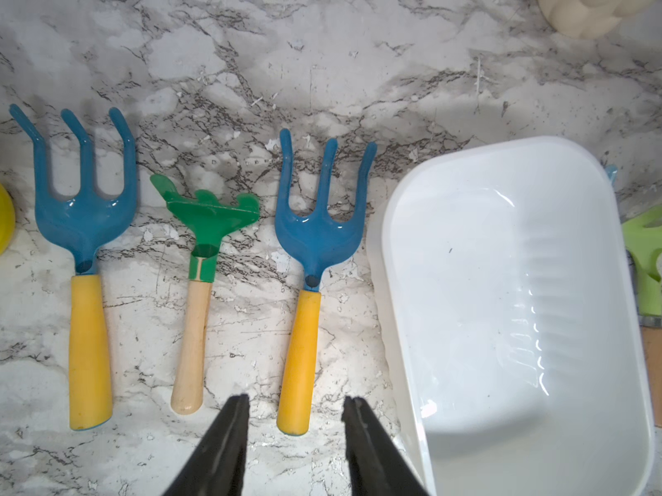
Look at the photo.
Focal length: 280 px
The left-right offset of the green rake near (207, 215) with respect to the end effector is 0.066 m to the left.
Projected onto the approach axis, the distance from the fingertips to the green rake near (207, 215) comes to 0.141 m.
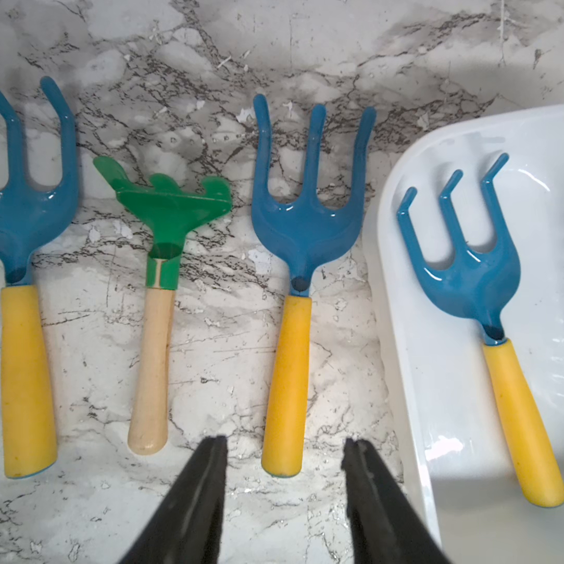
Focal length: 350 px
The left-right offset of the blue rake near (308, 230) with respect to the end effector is 0.016 m to the right.
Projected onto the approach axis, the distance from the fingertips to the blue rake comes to 0.145 m.
